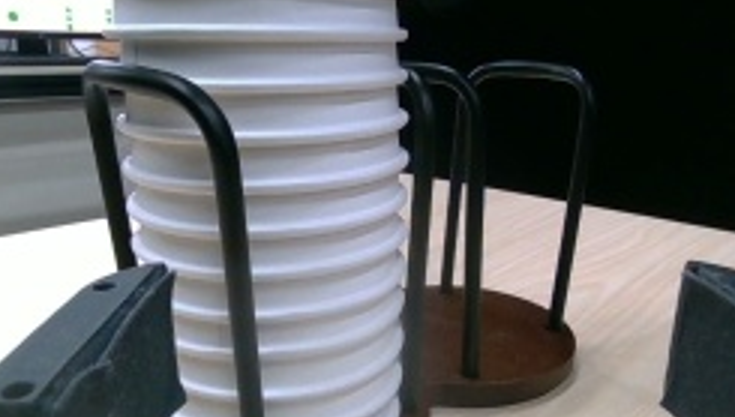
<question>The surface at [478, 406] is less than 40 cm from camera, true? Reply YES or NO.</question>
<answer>YES</answer>
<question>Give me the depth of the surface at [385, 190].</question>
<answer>About 19.1 cm</answer>
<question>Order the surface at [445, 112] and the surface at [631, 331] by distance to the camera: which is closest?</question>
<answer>The surface at [631, 331]</answer>
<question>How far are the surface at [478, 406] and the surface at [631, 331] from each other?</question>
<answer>About 12.0 cm</answer>
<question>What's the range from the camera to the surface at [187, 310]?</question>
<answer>About 18.0 cm</answer>
